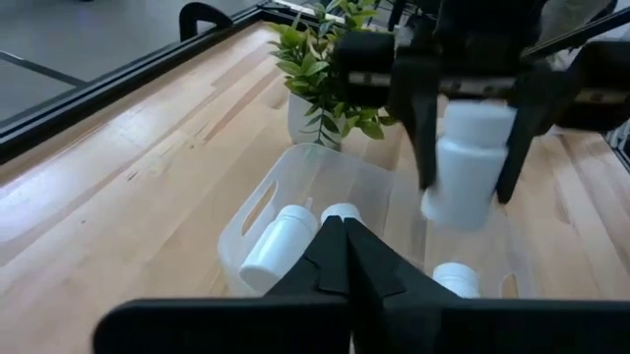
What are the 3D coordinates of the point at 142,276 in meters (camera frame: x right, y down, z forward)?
(-0.138, 0.077, 0.250)

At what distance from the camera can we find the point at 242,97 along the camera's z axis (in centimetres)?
46.2

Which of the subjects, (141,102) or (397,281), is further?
(141,102)

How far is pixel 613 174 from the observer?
1.598 ft

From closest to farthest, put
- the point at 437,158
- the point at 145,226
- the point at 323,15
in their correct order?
1. the point at 437,158
2. the point at 145,226
3. the point at 323,15

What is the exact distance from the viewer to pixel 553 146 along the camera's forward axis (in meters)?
0.520

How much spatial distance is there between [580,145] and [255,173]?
553 mm

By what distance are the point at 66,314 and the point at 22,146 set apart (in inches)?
7.85

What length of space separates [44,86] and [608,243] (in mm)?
2507

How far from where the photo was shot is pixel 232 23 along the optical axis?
612 millimetres

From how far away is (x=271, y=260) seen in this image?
23.2cm

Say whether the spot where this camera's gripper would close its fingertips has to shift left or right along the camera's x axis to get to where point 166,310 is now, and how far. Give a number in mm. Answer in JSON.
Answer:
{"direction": "left", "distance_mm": 27}

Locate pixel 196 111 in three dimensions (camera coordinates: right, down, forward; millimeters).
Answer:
(-159, -90, 419)

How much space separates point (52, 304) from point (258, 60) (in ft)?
1.497

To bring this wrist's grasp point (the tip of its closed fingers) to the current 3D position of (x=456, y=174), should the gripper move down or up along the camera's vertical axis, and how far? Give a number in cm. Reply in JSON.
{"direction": "up", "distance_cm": 2.2}

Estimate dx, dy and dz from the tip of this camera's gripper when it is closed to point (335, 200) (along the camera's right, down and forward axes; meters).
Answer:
(0.009, 0.003, 0.235)

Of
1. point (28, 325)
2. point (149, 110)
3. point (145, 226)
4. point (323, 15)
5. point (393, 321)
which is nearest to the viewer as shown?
point (393, 321)

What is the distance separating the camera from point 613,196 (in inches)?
17.49

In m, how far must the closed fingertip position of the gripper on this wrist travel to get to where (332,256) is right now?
0.034

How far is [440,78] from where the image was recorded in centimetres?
19.8

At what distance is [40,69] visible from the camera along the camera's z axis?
6.428ft

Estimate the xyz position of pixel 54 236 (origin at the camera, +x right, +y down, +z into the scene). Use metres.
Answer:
(-0.217, 0.047, 0.261)

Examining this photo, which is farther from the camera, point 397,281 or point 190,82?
point 190,82

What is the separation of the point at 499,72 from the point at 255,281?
21.6cm

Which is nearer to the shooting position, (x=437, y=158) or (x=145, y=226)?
(x=437, y=158)

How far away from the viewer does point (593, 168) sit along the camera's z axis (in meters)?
0.489

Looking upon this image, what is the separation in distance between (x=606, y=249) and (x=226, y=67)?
571 mm
